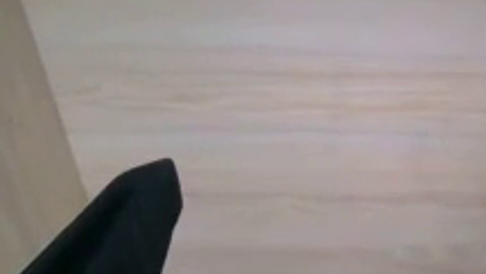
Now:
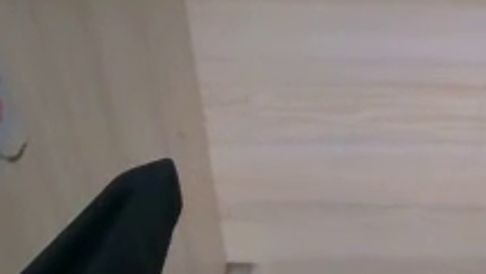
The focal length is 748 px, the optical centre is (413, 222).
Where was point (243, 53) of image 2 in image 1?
[81, 39]
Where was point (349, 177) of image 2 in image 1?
[211, 163]
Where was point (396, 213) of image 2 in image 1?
[266, 200]
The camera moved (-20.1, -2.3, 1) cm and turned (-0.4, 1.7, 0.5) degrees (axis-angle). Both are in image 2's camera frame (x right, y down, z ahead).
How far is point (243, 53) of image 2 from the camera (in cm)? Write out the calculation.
In image 1: (81, 39)
Lens distortion: small
Without the rotation = (81, 39) rotated by (0.4, -1.7, -0.5) degrees = (52, 34)
Parallax in x = 52 − 243 = -191 px
Pixels from centre = 52 − 413 = -361 px
Depth = (focal length × move right − pixels from centre × move ahead) / parallax = (748 × (-20.1) − (-361) × 1) / (-191) = (-15034.8 − (-361)) / (-191) = -14673.8 / (-191) = 76.8 cm
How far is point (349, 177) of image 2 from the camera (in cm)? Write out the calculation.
In image 1: (211, 163)
Lens distortion: small
Without the rotation = (211, 163) rotated by (0.4, -1.7, -0.5) degrees = (186, 159)
Parallax in x = 186 − 349 = -163 px
Pixels from centre = 186 − 413 = -227 px
Depth = (focal length × move right − pixels from centre × move ahead) / parallax = (748 × (-20.1) − (-227) × 1) / (-163) = (-15034.8 − (-227)) / (-163) = -14807.8 / (-163) = 90.8 cm
